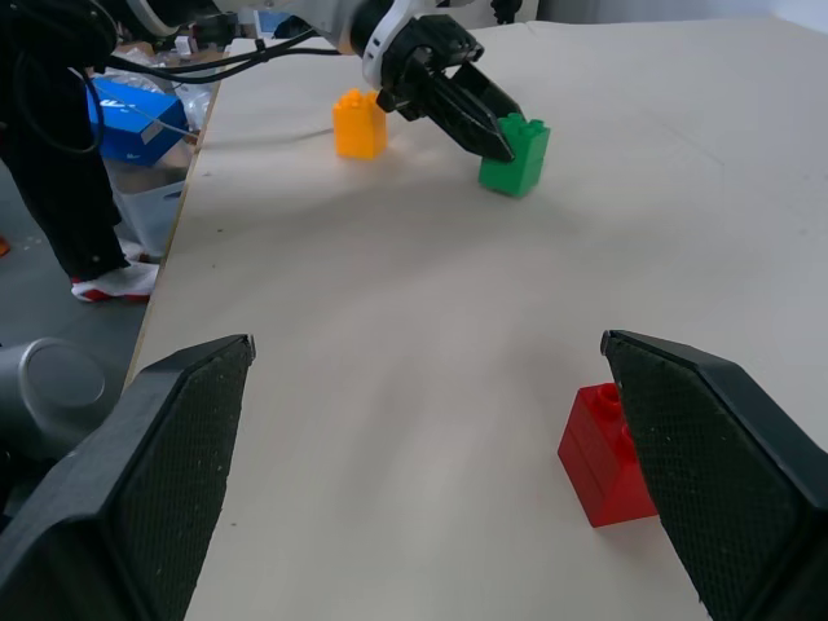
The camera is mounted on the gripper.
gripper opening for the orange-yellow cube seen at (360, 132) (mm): 36
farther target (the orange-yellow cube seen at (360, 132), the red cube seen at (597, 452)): orange-yellow cube
